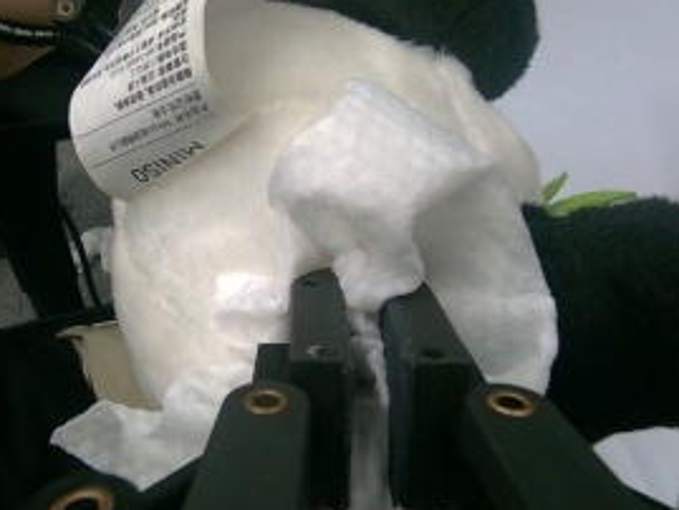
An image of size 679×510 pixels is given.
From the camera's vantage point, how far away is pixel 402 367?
0.263 ft

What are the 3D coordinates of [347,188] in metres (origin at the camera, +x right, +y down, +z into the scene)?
(0.001, -0.011, 0.096)

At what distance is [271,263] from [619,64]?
0.47 meters

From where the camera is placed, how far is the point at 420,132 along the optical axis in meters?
0.10

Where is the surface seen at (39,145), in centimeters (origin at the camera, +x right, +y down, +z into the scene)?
(-25.1, -9.2, 44.3)

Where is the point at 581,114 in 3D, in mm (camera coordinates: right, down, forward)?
(185, -107, 439)

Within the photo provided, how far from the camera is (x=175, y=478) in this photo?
0.06 meters

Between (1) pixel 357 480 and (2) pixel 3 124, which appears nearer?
(1) pixel 357 480

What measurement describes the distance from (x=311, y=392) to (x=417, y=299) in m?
0.03

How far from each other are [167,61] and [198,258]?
0.04 metres

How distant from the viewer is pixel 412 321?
87 millimetres

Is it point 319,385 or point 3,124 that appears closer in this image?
point 319,385

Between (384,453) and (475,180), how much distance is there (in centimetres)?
4.8

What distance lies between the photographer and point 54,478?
34.9cm

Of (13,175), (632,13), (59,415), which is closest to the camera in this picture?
(59,415)

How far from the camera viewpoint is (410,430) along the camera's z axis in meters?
0.08

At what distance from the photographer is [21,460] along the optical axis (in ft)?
1.13

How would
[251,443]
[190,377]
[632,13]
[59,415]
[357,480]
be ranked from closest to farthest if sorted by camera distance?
[251,443] < [357,480] < [190,377] < [59,415] < [632,13]

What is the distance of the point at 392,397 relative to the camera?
8.7cm

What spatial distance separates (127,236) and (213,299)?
0.140ft

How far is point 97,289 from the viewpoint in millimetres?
1202

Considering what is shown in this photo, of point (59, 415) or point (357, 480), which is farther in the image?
point (59, 415)

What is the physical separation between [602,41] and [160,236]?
1.615 ft
